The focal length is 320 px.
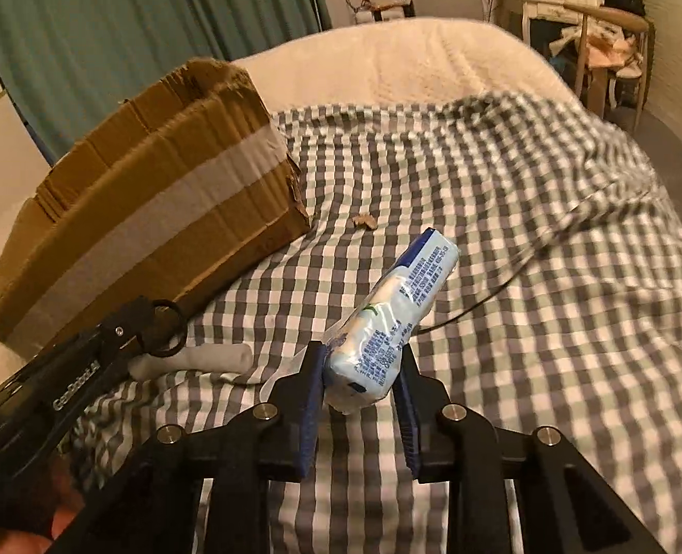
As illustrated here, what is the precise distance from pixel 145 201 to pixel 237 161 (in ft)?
0.208

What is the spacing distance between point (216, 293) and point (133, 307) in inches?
3.31

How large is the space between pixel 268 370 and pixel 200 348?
2.53 inches

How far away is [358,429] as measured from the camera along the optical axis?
172 mm

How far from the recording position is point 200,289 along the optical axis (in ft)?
0.739

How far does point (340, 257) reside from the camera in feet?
0.797

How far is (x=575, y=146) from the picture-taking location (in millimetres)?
208

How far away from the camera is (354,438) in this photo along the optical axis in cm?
17.0

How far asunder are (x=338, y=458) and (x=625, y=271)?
227 millimetres

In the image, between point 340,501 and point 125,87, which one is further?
point 125,87

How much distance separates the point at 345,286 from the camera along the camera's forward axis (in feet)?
0.760

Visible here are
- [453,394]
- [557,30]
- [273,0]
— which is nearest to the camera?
[453,394]

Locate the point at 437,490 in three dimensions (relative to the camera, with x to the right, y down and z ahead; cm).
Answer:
(5.0, 11.7, 13.9)

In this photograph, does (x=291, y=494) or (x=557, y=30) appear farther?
(x=557, y=30)

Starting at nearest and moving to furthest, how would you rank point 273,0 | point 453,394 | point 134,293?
point 453,394 < point 134,293 < point 273,0

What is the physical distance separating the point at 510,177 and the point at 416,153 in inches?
3.83

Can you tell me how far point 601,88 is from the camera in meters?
0.891

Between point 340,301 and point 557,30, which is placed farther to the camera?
point 557,30

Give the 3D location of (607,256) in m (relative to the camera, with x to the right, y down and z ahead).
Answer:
(0.188, -0.013, 0.166)

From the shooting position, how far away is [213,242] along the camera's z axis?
209mm

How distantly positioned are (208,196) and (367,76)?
1.018 feet

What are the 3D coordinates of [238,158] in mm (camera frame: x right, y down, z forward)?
(-65, -74, 185)

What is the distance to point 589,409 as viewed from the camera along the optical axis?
0.380 feet
